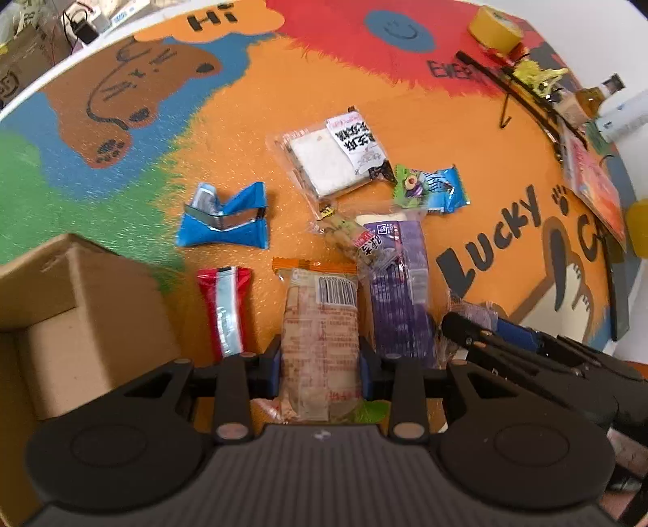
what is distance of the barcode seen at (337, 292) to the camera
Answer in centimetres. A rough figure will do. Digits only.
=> 14
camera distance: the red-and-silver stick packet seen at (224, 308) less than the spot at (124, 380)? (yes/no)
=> No
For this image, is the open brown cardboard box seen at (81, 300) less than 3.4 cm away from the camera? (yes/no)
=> No
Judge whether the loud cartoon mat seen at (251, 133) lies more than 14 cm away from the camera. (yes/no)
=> Yes
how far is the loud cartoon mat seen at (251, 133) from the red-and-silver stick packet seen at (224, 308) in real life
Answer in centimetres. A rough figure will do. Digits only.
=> 13
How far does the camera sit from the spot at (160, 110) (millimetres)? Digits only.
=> 197
